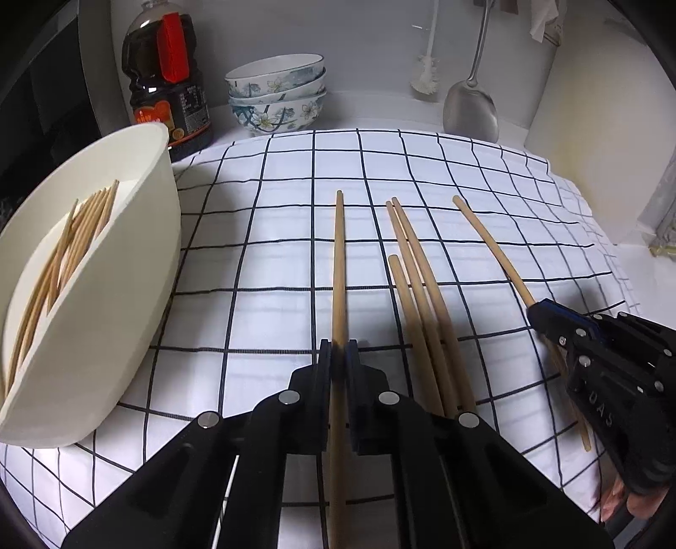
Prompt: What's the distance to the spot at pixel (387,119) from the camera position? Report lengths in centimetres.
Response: 33.8 centimetres

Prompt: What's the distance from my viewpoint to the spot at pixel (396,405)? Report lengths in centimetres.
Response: 7.1 centimetres

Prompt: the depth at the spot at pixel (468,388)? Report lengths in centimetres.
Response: 11.6 centimetres

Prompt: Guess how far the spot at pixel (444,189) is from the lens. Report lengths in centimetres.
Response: 22.3 centimetres

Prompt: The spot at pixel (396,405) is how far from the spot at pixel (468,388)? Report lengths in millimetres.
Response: 70 millimetres

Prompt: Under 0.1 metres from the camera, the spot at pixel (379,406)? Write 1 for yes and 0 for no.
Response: 1

